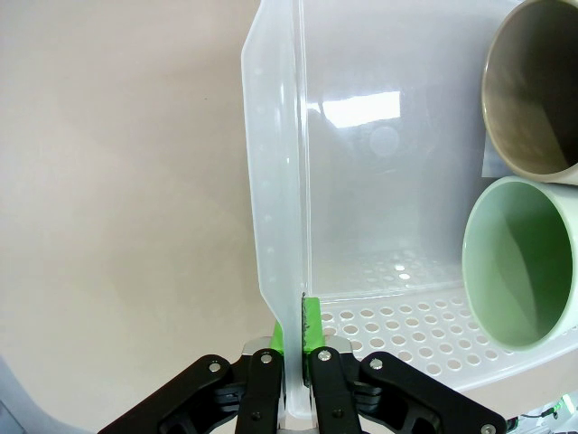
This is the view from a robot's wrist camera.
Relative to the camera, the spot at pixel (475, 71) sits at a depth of 0.176 m.
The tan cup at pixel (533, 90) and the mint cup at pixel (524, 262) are 0.112 m apart.
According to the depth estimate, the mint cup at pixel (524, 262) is 0.168 m from the camera.
